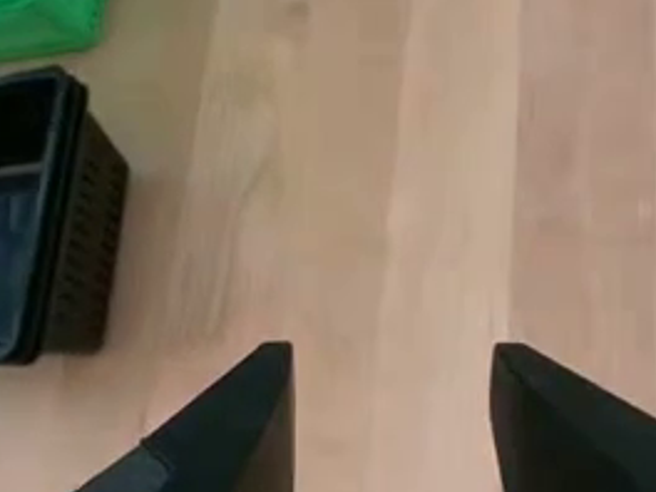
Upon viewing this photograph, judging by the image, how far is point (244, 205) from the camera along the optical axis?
1.087 feet

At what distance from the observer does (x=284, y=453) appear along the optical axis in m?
0.089

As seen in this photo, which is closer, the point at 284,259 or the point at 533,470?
the point at 533,470

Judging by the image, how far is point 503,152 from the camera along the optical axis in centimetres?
29.4

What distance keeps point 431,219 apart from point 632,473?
23.0cm

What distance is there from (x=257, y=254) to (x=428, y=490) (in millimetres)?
113

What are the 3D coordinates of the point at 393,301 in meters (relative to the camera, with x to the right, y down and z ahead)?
(0.024, 0.020, 0.292)

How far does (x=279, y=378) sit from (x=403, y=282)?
0.203 m

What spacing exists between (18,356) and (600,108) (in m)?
0.221

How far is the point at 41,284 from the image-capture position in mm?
288

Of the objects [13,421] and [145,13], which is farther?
[145,13]

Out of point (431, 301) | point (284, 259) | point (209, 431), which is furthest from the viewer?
point (284, 259)

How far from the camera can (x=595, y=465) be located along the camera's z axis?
0.075 m

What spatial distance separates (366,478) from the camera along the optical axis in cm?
27.4

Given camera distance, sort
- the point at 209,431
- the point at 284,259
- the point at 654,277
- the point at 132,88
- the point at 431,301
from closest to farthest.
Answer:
the point at 209,431 < the point at 654,277 < the point at 431,301 < the point at 284,259 < the point at 132,88

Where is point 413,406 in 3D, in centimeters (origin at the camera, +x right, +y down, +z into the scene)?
(2.9, 5.5, 27.6)

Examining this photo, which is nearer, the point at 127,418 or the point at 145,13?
the point at 127,418

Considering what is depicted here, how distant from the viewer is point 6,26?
365 mm

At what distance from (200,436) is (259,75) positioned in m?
0.288

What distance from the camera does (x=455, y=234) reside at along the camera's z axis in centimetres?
29.1

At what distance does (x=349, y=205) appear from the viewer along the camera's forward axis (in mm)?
312

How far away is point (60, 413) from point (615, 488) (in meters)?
0.298

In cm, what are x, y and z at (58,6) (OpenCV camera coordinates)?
(-12.1, -10.7, 35.9)
